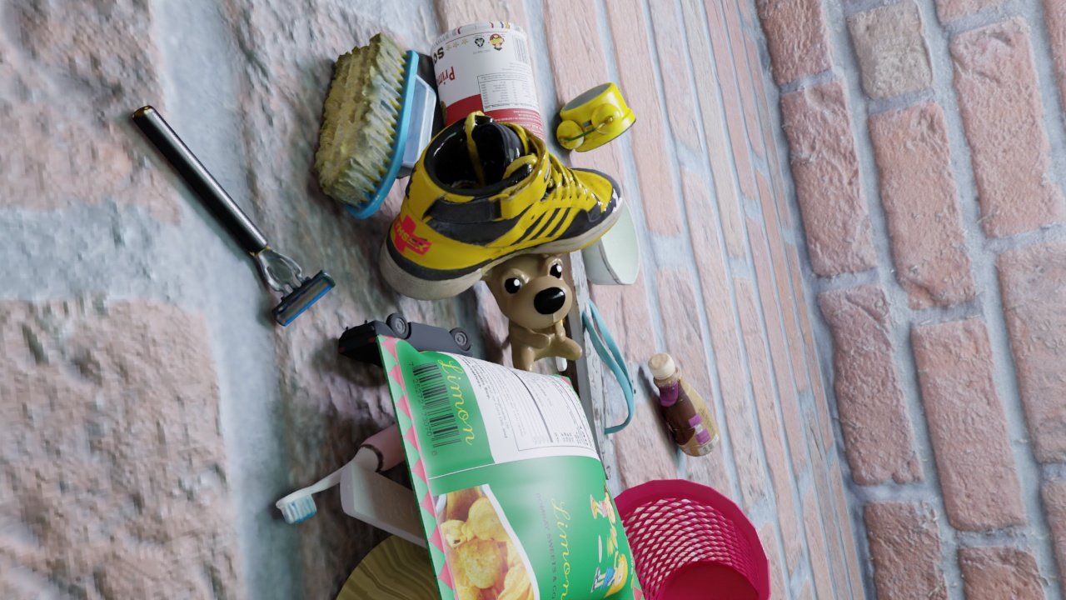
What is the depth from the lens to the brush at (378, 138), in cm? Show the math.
Edges: (373, 36), (373, 214)
Real span across the view ~ 12.8 cm
Span in pixels = 214 - 36 = 178 px
Focal length ~ 760 px
Distance from the camera = focal length * real span / span in pixels = 760 * 12.8 / 178 = 54.7 cm
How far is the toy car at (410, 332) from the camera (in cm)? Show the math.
Edges: (337, 348), (466, 332)
Real span across the view ~ 9.2 cm
Span in pixels = sqrt((466 - 337)**2 + (348 - 332)**2) = 130 px
Distance from the camera = focal length * real span / span in pixels = 760 * 9.2 / 130 = 53.8 cm
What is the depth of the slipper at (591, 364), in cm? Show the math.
Edges: (563, 257), (616, 482)
Real span across the view ~ 24.5 cm
Span in pixels = sqrt((616 - 563)**2 + (482 - 257)**2) = 231 px
Distance from the camera = focal length * real span / span in pixels = 760 * 24.5 / 231 = 80.6 cm
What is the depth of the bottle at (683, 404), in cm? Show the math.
Edges: (656, 353), (706, 455)
Real span across the view ~ 15.3 cm
Span in pixels = sqrt((706 - 656)**2 + (455 - 353)**2) = 114 px
Distance from the camera = focal length * real span / span in pixels = 760 * 15.3 / 114 = 102.0 cm
